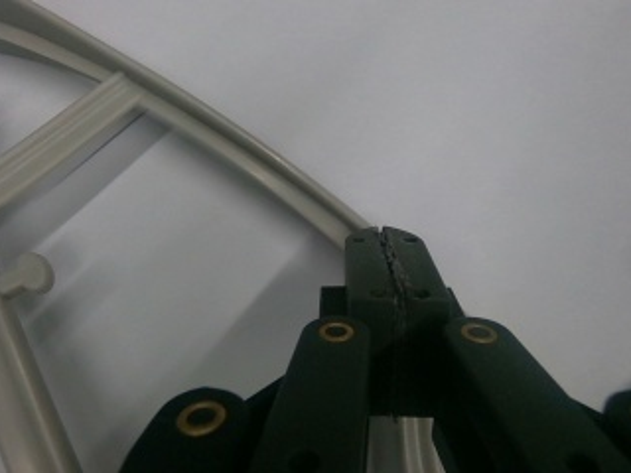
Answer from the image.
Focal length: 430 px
Prompt: How far off is point 468,359 from whoever took this picture (m)?
Response: about 0.064 m

Prompt: what depth is point 131,420 at
Give it in m.
Response: about 0.099 m

Prompt: What's the distance between point 468,359 and point 131,420 (m)?
Response: about 0.077 m

Prompt: Depth-wise, point 30,144 or point 235,412: which comes first?
Response: point 235,412

Prompt: Estimate the distance from the camera to point 302,280. Give it in m.
Response: about 0.116 m

Prompt: How far apart, point to point, are point 235,412 and point 588,375 (m)?
Response: about 0.095 m

Prompt: Give the 3D distance separating point 30,144 and point 302,280. Give it in m.
Response: about 0.076 m

Prompt: For my depth test, please say which of point 24,66 and point 588,375 is the farther object.
Response: point 24,66

